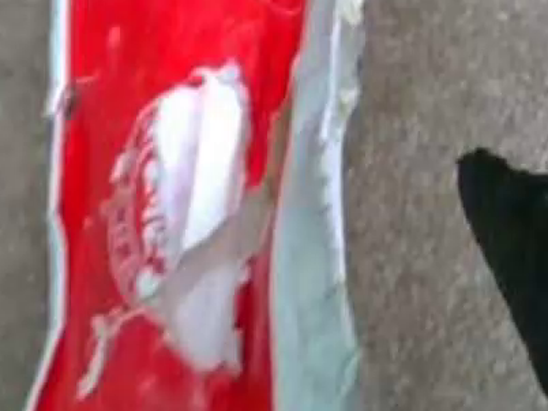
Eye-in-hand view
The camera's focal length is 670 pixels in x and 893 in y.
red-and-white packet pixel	(192, 256)
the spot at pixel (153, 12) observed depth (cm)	16.2
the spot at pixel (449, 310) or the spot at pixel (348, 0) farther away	spot at pixel (449, 310)
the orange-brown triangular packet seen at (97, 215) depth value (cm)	Not in view.
